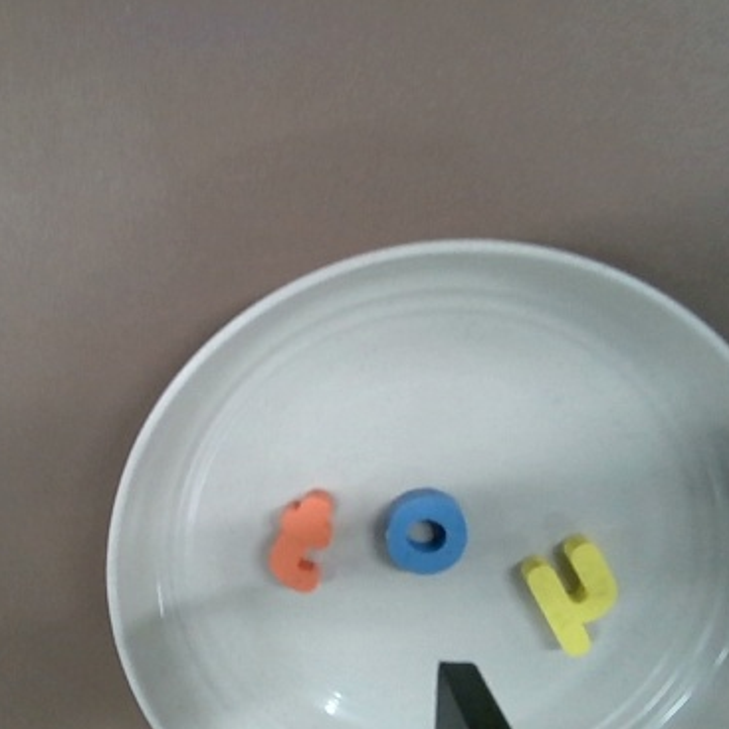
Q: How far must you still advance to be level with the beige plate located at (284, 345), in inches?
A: 2.4 inches
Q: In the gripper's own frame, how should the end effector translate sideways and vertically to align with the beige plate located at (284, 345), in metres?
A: right by 0.016 metres; up by 0.068 metres
